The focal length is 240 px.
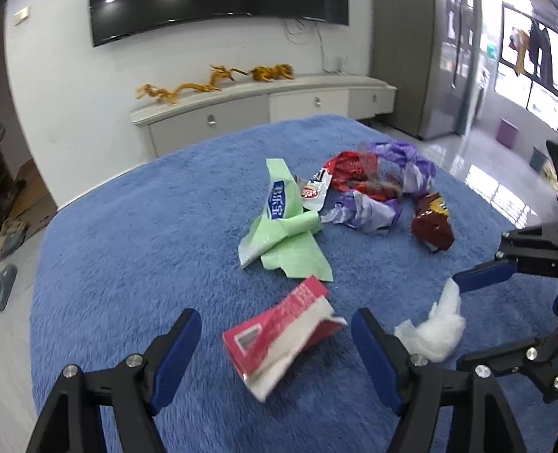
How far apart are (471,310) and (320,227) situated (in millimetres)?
161

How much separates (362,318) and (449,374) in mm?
48

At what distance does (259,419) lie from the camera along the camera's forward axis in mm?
110

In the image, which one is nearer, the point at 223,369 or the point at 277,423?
the point at 277,423

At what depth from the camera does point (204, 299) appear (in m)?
0.172

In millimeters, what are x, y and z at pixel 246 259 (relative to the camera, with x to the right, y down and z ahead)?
(-25, 25, 186)

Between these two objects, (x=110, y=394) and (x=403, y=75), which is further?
(x=403, y=75)

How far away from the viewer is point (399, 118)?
67.25 inches

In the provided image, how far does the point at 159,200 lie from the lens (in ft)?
0.872

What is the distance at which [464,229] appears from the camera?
0.737 feet

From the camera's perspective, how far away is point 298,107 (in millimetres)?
1227

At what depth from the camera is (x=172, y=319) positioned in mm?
159

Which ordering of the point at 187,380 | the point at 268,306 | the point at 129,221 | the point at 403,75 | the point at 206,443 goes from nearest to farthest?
the point at 206,443 → the point at 187,380 → the point at 268,306 → the point at 129,221 → the point at 403,75

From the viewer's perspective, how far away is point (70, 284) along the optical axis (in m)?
0.177

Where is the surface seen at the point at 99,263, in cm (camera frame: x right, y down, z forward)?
(-18.3, 3.4, 19.7)

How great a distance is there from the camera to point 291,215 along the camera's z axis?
7.45 inches

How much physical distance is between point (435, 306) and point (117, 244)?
11.76 inches

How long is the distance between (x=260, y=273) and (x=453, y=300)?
15.1 centimetres

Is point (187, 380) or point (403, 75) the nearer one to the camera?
point (187, 380)

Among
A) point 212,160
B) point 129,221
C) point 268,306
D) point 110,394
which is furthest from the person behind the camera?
point 212,160

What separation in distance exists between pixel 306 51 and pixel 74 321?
175.2cm

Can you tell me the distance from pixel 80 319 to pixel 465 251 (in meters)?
0.381

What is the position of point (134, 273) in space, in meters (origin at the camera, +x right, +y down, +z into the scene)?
(-0.131, 0.040, 0.189)
